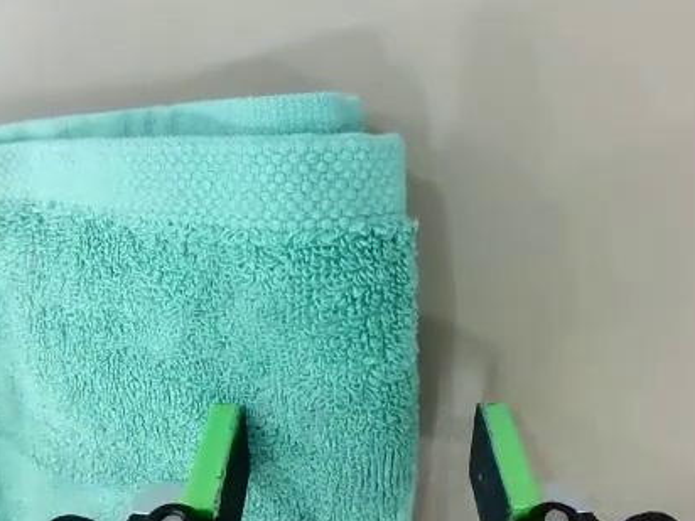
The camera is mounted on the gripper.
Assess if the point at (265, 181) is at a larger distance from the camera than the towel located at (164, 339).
No.
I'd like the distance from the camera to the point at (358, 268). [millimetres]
125mm or so.
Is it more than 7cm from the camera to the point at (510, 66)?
Yes.
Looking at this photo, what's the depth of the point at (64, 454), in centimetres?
Depth: 16.4cm.
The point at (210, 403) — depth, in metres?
Approximately 0.146m.
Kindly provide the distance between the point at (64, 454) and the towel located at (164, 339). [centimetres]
Roughly 5.8cm.
